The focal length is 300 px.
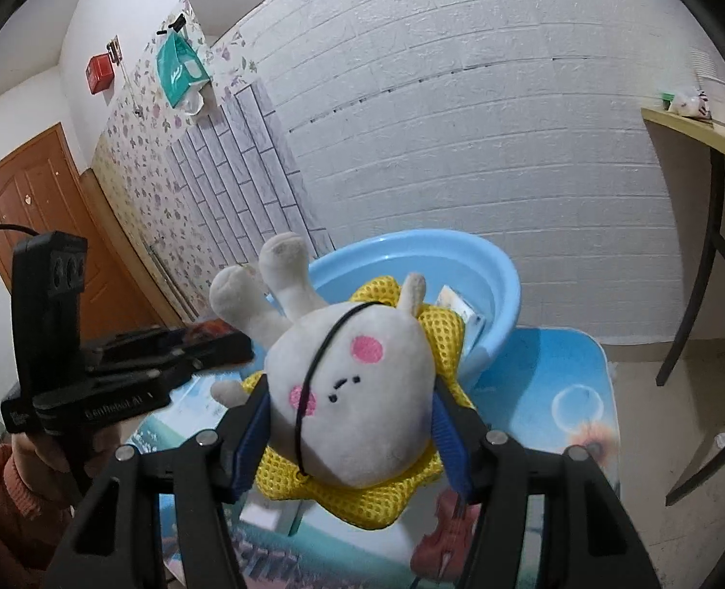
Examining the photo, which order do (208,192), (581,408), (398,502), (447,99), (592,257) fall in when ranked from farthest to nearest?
(208,192)
(592,257)
(447,99)
(581,408)
(398,502)

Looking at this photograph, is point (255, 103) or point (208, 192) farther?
point (208, 192)

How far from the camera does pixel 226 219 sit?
103.4 cm

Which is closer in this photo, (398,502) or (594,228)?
(398,502)

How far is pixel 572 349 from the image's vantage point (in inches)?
9.19

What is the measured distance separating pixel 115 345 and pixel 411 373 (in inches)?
7.70

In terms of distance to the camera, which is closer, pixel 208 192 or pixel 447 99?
pixel 447 99

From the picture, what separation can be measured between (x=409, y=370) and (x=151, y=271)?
7.096ft

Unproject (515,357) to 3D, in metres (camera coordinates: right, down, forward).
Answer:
(0.149, 0.061, 0.256)

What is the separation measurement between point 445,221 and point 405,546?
26.83 inches

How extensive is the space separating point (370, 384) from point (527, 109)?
63.9 cm

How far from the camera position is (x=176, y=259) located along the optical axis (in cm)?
139.7

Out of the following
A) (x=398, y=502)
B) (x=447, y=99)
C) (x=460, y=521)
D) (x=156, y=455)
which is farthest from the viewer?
(x=447, y=99)

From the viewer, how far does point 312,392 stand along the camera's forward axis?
0.096 m

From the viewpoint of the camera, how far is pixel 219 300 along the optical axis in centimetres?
11.7

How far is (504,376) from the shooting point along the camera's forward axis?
244mm

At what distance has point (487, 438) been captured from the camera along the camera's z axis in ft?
0.241

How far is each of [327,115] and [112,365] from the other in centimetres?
71.5

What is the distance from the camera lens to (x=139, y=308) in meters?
1.726

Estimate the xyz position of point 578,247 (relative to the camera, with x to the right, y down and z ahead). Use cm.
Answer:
(52.3, -11.6, 57.1)

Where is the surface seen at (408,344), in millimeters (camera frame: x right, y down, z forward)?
(17, 18, 107)

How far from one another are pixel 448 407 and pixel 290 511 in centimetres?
18.1

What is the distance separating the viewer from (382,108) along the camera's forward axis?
0.581 metres
